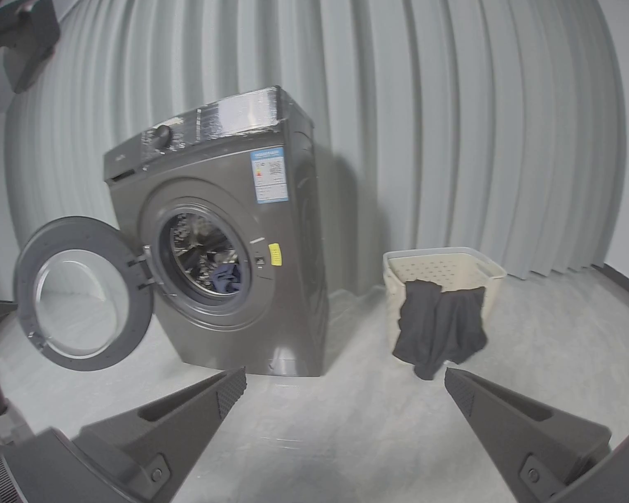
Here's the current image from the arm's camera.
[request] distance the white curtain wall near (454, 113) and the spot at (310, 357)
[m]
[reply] 1.125
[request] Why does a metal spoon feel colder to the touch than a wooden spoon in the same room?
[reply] Metal conducts heat away from your hand faster than wood does.
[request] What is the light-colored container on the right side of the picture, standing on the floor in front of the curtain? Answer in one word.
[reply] Basket
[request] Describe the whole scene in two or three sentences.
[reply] A dark gray front-loading washing machine stands with its round door open and some dark blue fabric inside the drum. To its right, a cream basket sits on a pale floor with dark cloth hanging over its front edge. Pale pleated curtains fill the background, and two dark gripper fingers reach in from the bottom of the view.
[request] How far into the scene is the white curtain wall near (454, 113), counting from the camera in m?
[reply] 0.718
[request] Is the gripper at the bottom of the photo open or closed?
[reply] The gripper is open, with a wide gap between its two fingers.
